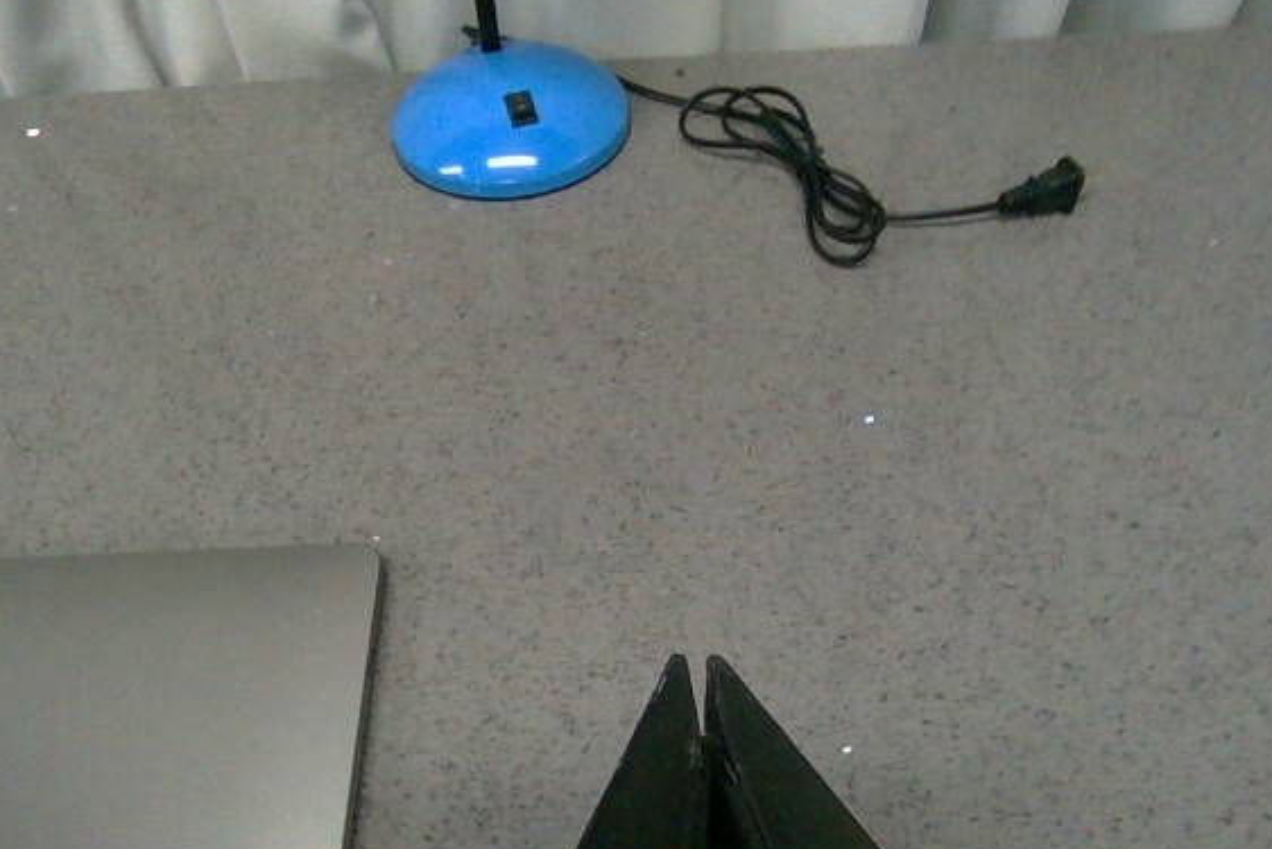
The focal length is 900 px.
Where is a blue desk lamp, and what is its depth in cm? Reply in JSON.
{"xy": [510, 118], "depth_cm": 49.0}
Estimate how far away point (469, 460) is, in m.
0.384
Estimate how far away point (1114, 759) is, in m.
0.293
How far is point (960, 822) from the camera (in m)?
0.284
